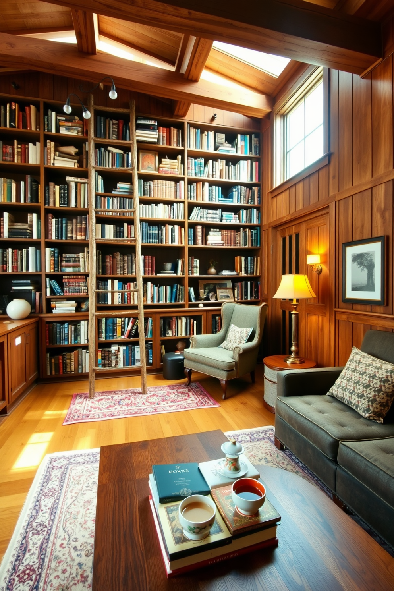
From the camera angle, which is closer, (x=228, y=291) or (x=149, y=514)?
(x=149, y=514)

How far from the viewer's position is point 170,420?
8.32ft

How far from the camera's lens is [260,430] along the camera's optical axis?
7.59 ft

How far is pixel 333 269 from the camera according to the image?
8.84 ft

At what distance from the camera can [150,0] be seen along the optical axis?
70.6 inches

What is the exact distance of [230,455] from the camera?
1126mm

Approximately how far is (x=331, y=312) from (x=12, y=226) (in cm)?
355

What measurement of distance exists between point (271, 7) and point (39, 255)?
3.16 m

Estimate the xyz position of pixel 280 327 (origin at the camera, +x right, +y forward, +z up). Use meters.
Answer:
(1.07, 3.74, -0.41)

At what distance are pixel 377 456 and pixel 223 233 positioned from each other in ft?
10.3

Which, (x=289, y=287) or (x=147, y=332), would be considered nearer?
(x=289, y=287)

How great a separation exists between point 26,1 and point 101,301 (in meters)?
3.02

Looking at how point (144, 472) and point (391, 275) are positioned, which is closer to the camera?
point (144, 472)

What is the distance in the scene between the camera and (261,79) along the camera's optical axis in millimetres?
3518

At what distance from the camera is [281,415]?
6.41ft

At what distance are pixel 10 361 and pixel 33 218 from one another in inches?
66.7

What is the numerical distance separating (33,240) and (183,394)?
2.43 meters

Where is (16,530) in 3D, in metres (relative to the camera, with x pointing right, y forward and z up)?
(-0.85, 1.37, -1.11)

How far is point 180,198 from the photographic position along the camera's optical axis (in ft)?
12.4

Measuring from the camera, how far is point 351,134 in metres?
2.44

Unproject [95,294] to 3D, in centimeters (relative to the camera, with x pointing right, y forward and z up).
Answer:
(-121, 348, 1)

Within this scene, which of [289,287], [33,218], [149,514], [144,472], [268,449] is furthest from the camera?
[33,218]

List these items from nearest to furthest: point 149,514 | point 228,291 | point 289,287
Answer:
point 149,514 < point 289,287 < point 228,291
